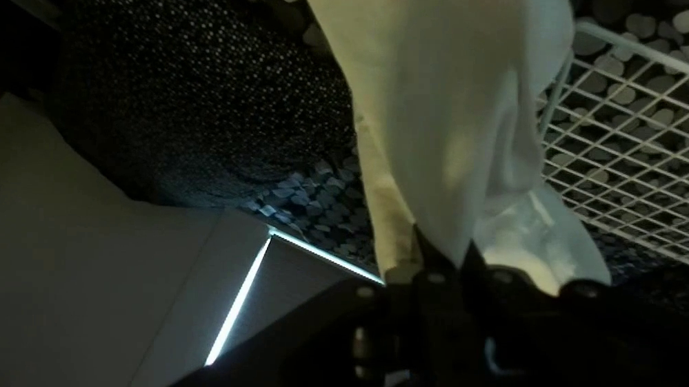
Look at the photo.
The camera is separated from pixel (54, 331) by 113.7 cm.
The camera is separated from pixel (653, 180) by 53.7 cm.
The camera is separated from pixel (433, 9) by 13.5 cm.
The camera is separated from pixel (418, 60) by 13.6 cm.
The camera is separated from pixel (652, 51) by 41.2 cm.
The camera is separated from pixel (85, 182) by 125.1 cm.
